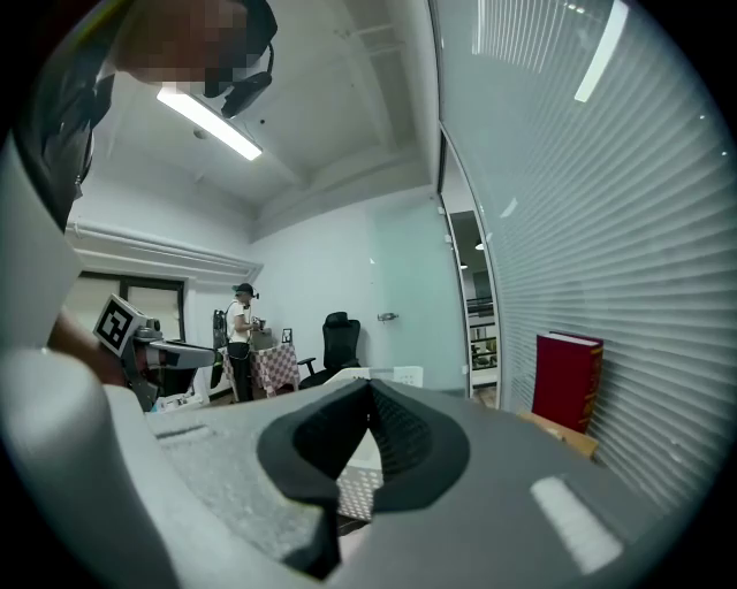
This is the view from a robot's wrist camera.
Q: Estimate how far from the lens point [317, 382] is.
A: It's about 1.662 m away.
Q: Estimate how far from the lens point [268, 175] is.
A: It's about 2.330 m away.
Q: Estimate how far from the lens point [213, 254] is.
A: It's about 1.886 m away.
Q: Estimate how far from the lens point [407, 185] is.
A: It's about 2.027 m away.
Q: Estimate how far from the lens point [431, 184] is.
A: It's about 1.899 m away.
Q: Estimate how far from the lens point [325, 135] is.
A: It's about 1.901 m away.
